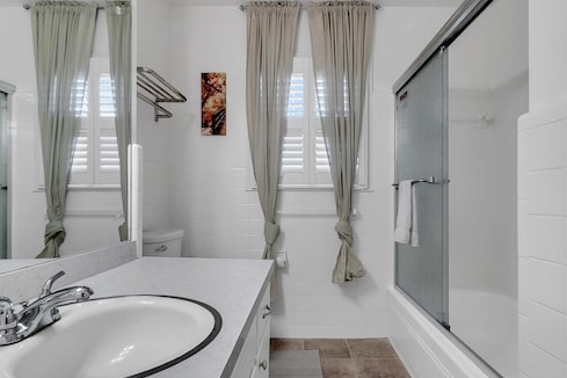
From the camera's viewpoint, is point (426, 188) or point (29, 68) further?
point (426, 188)

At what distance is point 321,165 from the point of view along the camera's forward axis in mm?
2030

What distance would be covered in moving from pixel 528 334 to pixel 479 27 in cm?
145

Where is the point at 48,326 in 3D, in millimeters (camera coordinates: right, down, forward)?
(-521, 308, 651)

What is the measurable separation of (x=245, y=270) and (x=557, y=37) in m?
1.12

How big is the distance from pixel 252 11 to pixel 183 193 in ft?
4.69

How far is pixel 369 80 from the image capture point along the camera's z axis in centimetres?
204

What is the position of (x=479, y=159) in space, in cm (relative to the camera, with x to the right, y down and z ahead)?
(124, -18, 162)

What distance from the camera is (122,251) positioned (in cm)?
121

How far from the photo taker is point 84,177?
3.36ft

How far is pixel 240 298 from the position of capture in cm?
78

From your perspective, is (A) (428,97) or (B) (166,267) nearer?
(B) (166,267)

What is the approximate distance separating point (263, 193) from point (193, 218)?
0.58 m

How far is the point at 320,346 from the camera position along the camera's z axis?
190 cm

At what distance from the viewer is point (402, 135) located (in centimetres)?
189

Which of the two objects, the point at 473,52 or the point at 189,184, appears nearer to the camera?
the point at 473,52

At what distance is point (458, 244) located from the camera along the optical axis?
5.28 feet

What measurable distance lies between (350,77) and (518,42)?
97cm

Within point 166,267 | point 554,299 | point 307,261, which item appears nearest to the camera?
point 554,299

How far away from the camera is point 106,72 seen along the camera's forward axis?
1128 mm

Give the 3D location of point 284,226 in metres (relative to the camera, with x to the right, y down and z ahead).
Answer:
(0.02, 0.29, 2.05)

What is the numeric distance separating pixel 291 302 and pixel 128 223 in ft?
4.16

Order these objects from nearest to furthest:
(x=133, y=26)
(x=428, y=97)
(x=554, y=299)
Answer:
1. (x=554, y=299)
2. (x=133, y=26)
3. (x=428, y=97)
